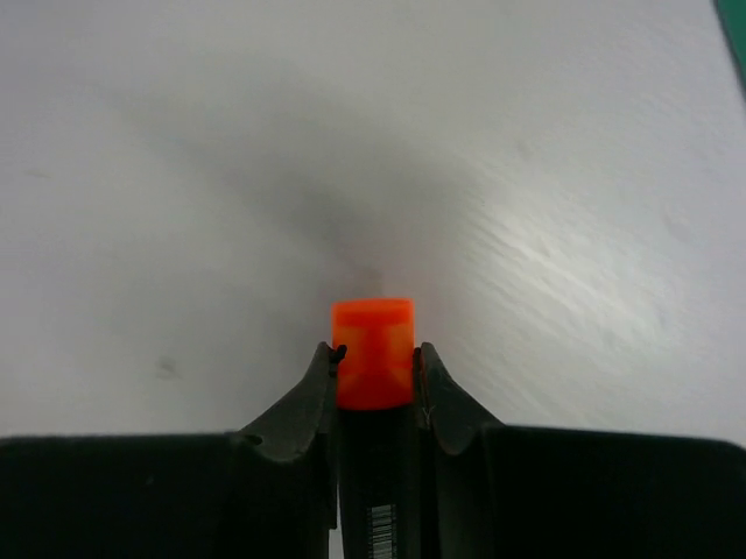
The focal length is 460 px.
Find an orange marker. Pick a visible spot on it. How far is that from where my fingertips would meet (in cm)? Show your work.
Where the fingertips would meet: pixel (372, 354), depth ≈ 14.9 cm
Orange marker: pixel (374, 326), depth ≈ 12.6 cm
Forward = object depth − fingertip depth = 12.6 − 14.9 = -2.3 cm
Right of the fingertips ≈ 0.1 cm
Down from the fingertips ≈ -1.1 cm
Distance = √(forward² + right² + down²) = √((-2.3)² + 0.1² + (-1.1)²) = 2.6 cm
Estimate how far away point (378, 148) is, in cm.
17.1
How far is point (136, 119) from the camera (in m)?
0.183
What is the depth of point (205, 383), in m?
0.192
